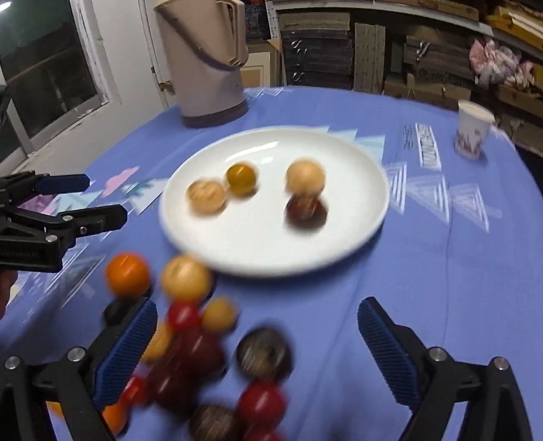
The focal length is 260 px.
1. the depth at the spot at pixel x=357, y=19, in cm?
Roughly 96.9 cm.
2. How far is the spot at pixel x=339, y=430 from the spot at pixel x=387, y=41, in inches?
It's about 59.1 in.
